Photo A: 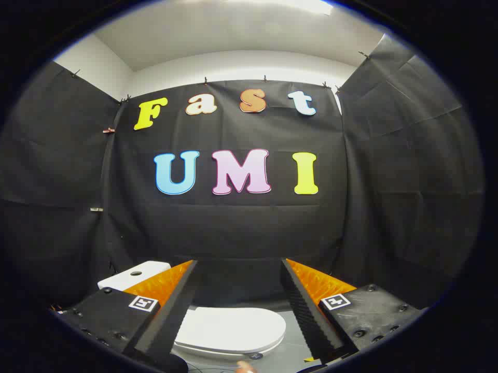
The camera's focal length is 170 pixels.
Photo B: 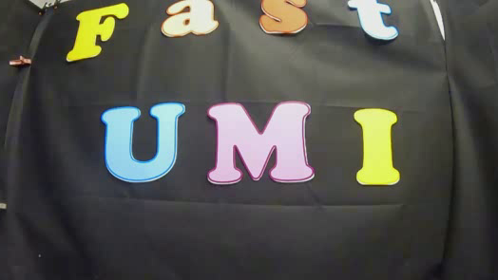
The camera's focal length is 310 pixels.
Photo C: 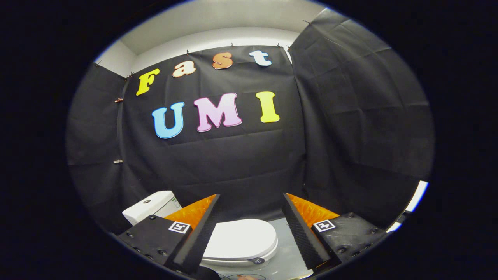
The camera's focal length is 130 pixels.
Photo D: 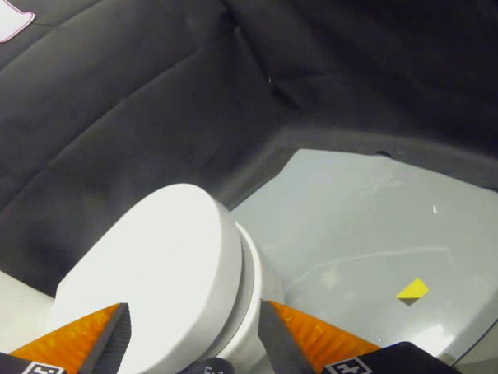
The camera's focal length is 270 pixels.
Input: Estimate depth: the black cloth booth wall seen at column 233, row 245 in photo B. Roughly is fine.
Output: It's roughly 93 centimeters from the lens.
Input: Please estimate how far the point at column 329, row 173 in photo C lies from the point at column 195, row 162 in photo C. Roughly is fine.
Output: approx 103 centimeters
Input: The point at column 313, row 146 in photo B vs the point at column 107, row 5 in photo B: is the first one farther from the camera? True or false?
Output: False.
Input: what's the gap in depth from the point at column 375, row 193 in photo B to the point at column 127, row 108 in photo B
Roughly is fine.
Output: By about 16 centimeters.
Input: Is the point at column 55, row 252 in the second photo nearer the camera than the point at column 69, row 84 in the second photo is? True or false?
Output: True.
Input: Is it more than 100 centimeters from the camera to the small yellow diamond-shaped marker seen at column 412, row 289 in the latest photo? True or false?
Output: False.
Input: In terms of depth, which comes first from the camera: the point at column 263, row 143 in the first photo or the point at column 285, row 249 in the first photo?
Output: The point at column 285, row 249 in the first photo is closer.
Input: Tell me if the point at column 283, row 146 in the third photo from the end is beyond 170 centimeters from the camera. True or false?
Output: False.
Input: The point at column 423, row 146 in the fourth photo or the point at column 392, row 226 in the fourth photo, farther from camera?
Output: The point at column 423, row 146 in the fourth photo is deeper.
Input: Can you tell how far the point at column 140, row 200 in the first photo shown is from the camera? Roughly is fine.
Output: Estimated at 97 centimeters.
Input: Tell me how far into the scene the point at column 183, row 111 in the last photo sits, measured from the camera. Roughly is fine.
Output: 78 centimeters, roughly.
